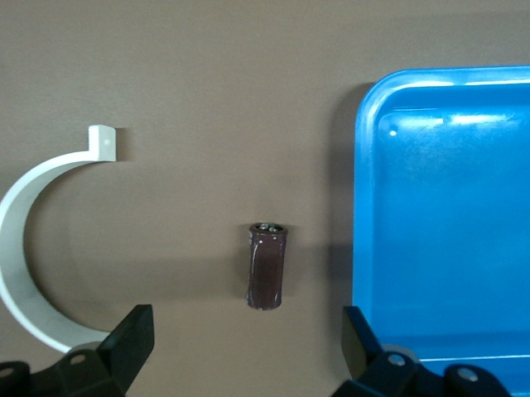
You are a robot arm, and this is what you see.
how far between the electrolytic capacitor seen at [267, 266] and the white curved bracket seen at [12, 247]
0.199m
What would you say the width of the electrolytic capacitor seen at [267, 266] is?
0.025m
how far away is the white curved bracket seen at [12, 247] from the camera in this shot
0.247m
please estimate depth for the electrolytic capacitor seen at [267, 266]
0.240m
